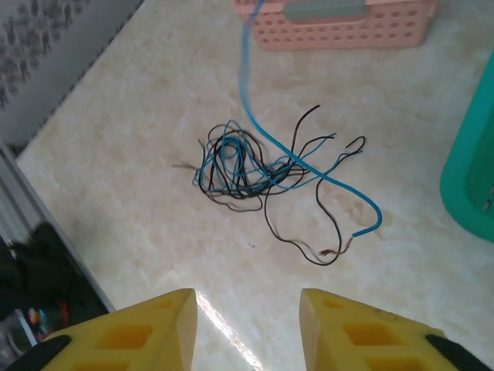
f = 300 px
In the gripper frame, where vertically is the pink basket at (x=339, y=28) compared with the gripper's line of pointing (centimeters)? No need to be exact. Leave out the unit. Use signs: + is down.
-9

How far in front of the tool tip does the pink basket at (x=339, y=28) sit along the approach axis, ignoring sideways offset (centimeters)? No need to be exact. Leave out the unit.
30

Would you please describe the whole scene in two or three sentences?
A tangle of thin black and blue wires lies on a pale, mottled surface, with a thicker blue strand curving in from the top. Part of a pink basket is at the top edge, and part of a teal-green object is at the right. Two yellow gripper fingers reach in from the bottom, and a darker, blurred area lies beyond the surface on the left.

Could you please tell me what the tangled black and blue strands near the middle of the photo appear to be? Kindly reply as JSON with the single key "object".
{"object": "wires"}

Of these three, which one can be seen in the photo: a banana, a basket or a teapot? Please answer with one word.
Basket

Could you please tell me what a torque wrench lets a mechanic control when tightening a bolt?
The torque applied to it

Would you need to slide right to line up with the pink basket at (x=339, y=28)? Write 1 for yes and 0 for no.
1

